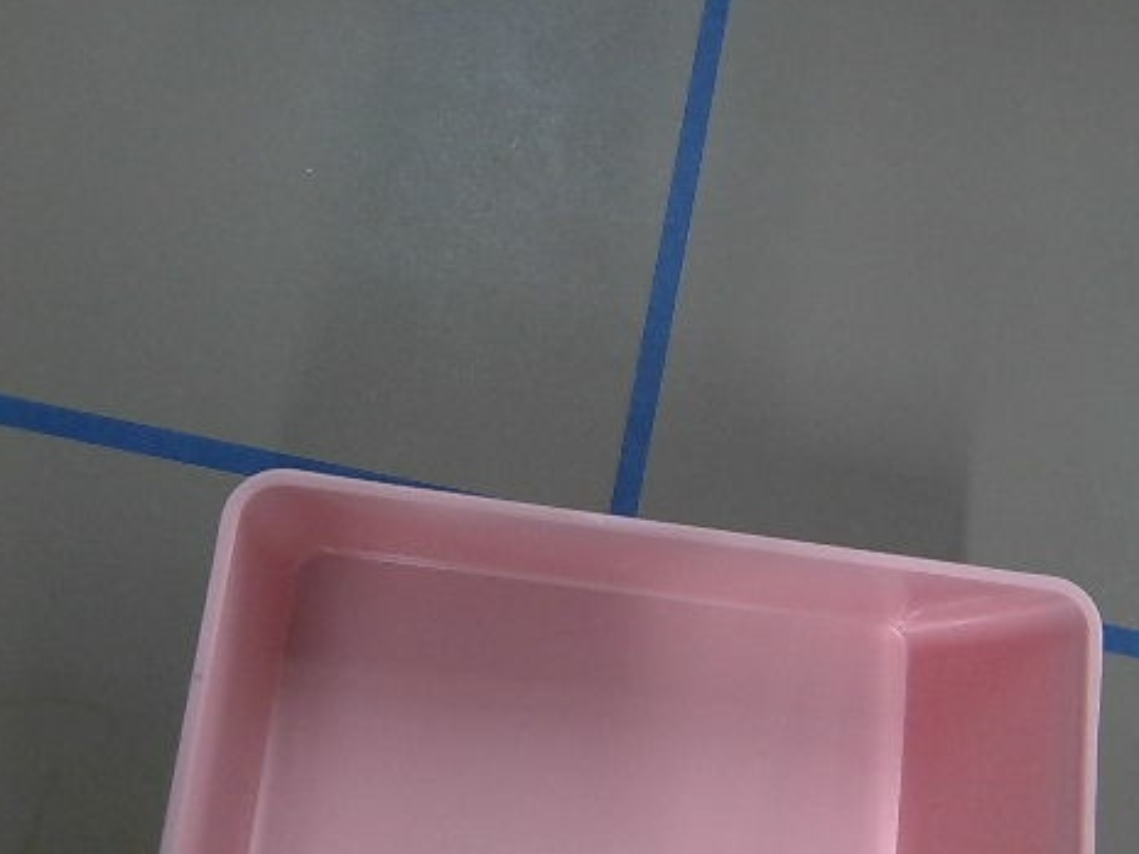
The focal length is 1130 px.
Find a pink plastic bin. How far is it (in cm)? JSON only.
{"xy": [538, 779], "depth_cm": 38.9}
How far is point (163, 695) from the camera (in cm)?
37.8
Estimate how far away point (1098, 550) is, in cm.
43.8
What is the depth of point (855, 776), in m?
0.406
